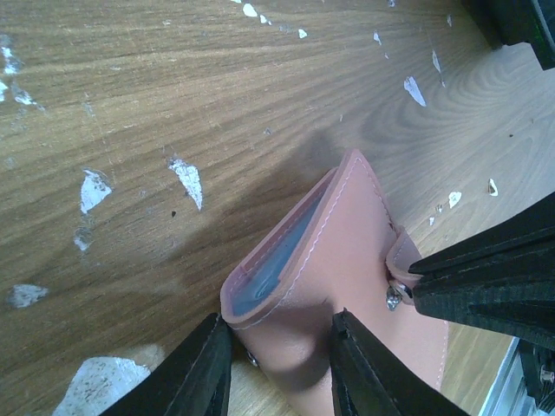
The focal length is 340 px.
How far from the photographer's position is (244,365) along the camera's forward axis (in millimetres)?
104

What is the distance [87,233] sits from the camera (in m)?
0.08

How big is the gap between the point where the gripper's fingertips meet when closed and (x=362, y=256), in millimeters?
36

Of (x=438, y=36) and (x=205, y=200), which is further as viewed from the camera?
(x=438, y=36)

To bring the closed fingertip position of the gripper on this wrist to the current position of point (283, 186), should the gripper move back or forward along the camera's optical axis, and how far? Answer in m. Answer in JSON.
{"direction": "forward", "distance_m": 0.020}

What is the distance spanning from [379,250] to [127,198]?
0.08 m

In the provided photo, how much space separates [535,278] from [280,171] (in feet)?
0.26

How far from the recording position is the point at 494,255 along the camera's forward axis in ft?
0.33

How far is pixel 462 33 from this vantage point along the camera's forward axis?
21.8 centimetres

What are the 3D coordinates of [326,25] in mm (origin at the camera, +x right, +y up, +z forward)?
(20, 73, 132)

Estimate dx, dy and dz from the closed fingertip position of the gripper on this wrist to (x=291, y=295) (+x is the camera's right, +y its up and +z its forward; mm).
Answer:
(3, 13, -11)

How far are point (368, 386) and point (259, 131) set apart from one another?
0.256 ft

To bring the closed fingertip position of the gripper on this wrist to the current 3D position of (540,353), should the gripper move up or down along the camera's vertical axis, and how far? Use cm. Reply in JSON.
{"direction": "down", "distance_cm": 8.3}

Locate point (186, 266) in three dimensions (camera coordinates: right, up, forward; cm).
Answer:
(-2.4, -1.5, 9.2)

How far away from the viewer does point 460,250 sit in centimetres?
10.6

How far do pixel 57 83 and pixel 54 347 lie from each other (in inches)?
2.26

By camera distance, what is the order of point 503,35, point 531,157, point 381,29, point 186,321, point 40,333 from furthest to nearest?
1. point 531,157
2. point 503,35
3. point 381,29
4. point 186,321
5. point 40,333

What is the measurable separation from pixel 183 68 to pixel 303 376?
9.1 centimetres

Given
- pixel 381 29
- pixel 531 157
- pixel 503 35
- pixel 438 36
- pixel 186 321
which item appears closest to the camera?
pixel 186 321

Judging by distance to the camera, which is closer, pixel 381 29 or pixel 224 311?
pixel 224 311

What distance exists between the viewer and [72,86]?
76 millimetres

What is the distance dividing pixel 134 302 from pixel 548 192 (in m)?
0.42

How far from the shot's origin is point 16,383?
0.07 meters

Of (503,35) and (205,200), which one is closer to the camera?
(205,200)

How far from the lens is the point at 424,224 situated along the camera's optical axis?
0.18 metres

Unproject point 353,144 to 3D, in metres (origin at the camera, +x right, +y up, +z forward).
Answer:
(0.032, 0.028, 0.141)

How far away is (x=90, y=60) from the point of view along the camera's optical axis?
3.08 inches
